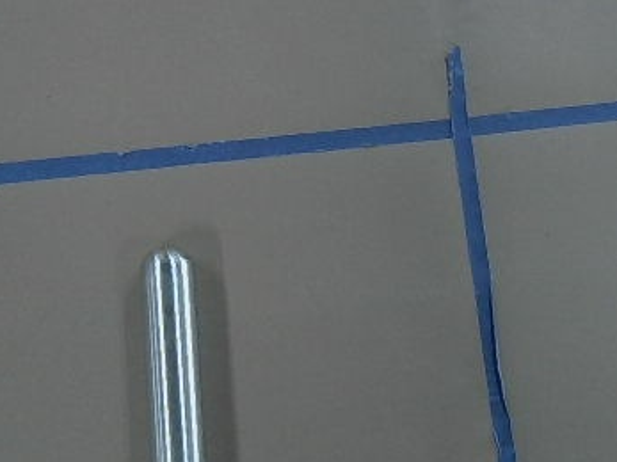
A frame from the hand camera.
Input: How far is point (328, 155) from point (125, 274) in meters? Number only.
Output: 0.112
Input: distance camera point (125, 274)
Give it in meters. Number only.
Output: 0.394
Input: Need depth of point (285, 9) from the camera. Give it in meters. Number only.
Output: 0.411
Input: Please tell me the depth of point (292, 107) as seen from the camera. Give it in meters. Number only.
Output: 0.408
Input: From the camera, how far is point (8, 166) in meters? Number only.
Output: 0.394
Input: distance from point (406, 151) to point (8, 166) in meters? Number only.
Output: 0.189
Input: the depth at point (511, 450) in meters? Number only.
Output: 0.401
